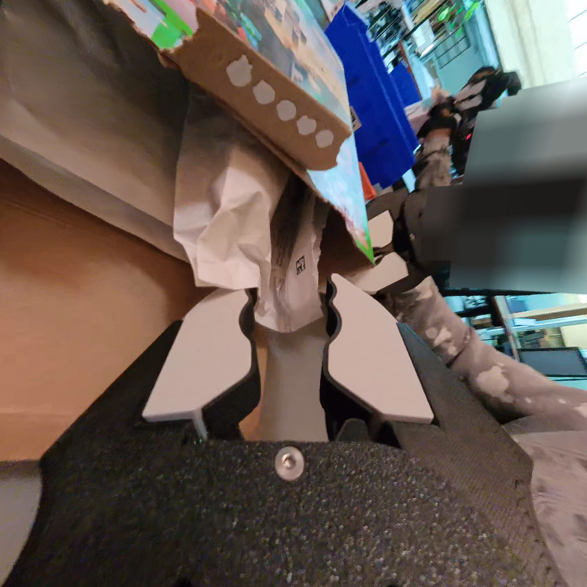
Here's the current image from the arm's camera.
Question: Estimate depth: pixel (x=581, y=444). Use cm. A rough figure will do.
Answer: 28 cm, roughly.

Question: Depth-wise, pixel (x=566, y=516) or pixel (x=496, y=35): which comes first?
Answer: Should be pixel (x=566, y=516).

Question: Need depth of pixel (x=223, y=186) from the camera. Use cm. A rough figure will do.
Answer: It's about 10 cm away.

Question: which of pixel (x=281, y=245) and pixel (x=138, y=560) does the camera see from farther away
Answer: Pixel (x=281, y=245) lies farther out.

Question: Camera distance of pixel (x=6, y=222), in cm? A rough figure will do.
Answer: Close to 11 cm.

